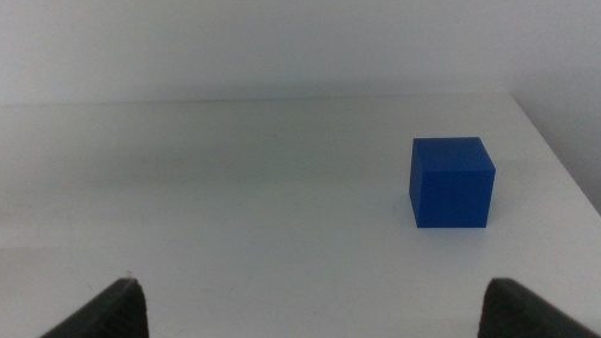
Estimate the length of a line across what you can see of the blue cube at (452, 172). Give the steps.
Physical size ≈ 6.9 cm
Opposite edges: (452, 137), (452, 227)
Apparent size = 227 − 137 = 90 px
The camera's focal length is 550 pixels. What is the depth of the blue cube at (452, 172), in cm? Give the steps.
Distance = focal length × physical size ÷ apparent size = 550 × 6.9 ÷ 90 = 42.2 cm
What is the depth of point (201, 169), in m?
0.51
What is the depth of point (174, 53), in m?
0.62
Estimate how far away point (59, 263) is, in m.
0.40
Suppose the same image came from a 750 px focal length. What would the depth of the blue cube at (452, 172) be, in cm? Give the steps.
Distance = focal length × physical size ÷ apparent size = 750 × 6.9 ÷ 90 = 57.5 cm
